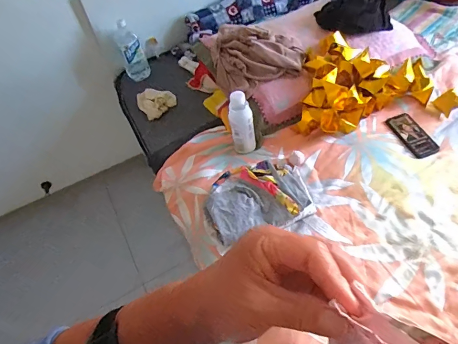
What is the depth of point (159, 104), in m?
1.213
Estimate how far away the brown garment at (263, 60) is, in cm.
106.7
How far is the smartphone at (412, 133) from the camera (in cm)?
100.7
